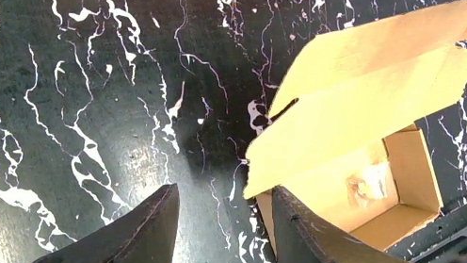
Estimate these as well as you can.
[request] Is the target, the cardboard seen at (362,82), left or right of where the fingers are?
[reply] right
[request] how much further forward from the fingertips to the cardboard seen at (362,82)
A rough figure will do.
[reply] about 132 mm
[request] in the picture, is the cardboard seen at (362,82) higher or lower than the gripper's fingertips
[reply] higher
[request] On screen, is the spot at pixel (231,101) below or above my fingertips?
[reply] above
